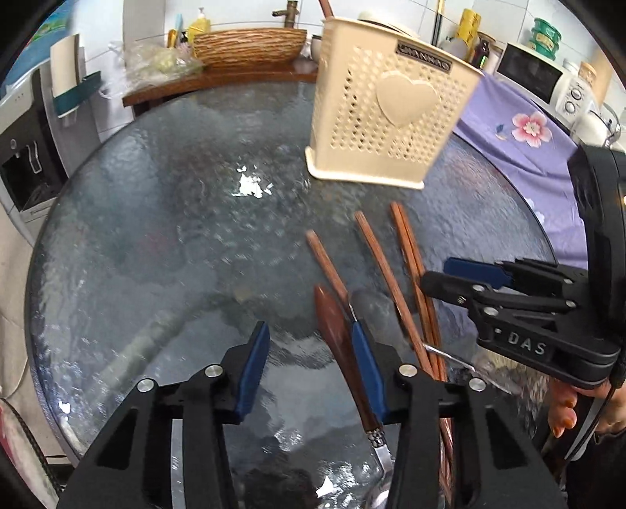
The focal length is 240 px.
### So is the spot at [387, 74] further from the camera than 3 inches, would you say? Write 1 for yes and 0 for no.
1

### Check which of the spot at [394, 208] and the spot at [278, 431] is farther from the camera.
the spot at [394, 208]

### How do the spot at [430, 191] and the spot at [388, 217] compare, which is closer to the camera?
the spot at [388, 217]

### Find the depth of the spot at [191, 122]. Report lengths in inches.
11.2 inches

### Determine the distance from the spot at [387, 74] to the spot at [394, 208]. Report lengths in inches.
4.8 inches

### In this picture, how far from the camera is the spot at [488, 331] in inches?
3.4 inches

### Judging from the image, how far is the spot at [488, 331] from the spot at [278, 431] in inches?
4.7 inches

### What is the Euclidean distance between the spot at [430, 191] and the spot at [191, 122] in inches?
13.8 inches

